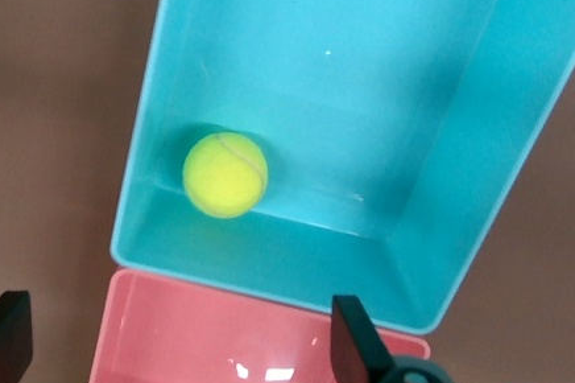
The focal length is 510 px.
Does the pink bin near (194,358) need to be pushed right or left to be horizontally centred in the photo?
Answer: Right.
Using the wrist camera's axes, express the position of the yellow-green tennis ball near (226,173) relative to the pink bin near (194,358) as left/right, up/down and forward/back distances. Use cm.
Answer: Right: 3.1 centimetres, up: 20.5 centimetres, back: 13.6 centimetres.
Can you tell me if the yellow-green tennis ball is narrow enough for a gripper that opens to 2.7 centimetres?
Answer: No.
